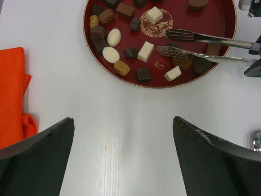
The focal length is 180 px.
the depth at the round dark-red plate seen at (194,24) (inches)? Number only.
14.5
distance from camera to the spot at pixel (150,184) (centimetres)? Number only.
30.8
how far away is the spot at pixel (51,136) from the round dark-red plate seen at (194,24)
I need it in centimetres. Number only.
36.5
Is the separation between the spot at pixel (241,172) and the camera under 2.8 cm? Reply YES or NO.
NO
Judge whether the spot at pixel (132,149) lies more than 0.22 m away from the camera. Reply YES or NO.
YES
